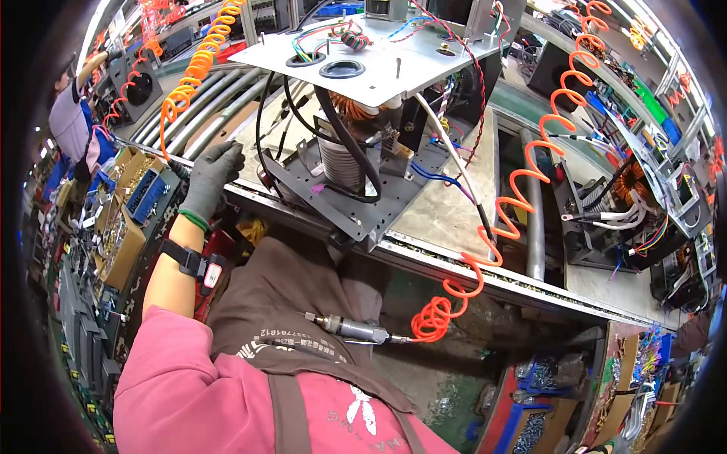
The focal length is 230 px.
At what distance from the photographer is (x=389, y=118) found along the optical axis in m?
0.302

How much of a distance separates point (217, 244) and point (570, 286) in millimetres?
1058

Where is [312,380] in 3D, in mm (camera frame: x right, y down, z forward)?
(-58, 141, 173)

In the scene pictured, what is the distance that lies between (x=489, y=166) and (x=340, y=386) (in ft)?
1.894

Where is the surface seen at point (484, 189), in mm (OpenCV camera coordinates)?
(252, -87, 500)

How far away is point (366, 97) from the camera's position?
5.96 inches

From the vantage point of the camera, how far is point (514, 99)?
29.19 inches

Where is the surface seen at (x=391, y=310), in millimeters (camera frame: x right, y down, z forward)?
(78, 434, 1149)

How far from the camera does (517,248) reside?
975mm

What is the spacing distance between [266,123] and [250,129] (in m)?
0.052

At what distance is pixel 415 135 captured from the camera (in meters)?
0.356

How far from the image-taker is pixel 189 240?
0.793 ft

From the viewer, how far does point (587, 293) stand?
0.382m

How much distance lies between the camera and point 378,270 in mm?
571

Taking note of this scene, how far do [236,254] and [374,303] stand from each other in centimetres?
60.6

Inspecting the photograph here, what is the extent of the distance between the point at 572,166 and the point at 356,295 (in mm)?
850

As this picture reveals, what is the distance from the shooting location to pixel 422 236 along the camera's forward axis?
436 millimetres
